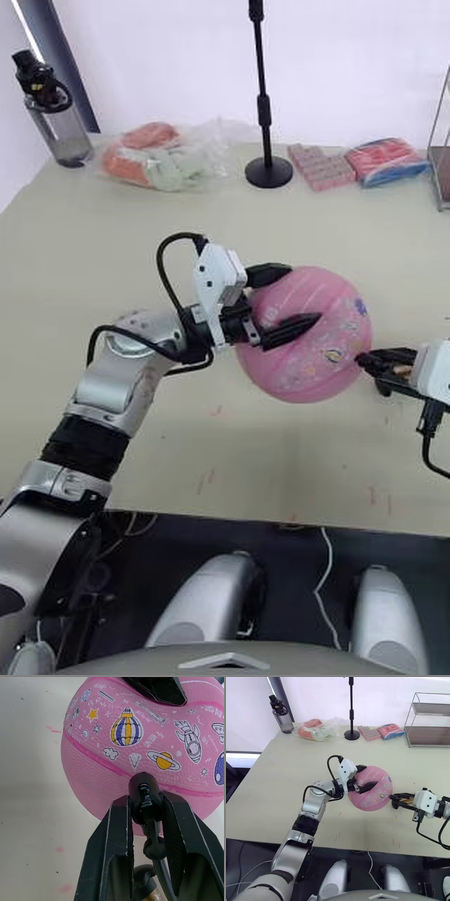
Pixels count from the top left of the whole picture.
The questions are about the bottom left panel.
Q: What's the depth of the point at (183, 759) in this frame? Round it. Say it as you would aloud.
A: four inches
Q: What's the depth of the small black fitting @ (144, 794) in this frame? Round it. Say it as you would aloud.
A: four inches
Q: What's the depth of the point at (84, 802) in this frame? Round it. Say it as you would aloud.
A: six inches
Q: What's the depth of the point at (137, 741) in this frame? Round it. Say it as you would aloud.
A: four inches
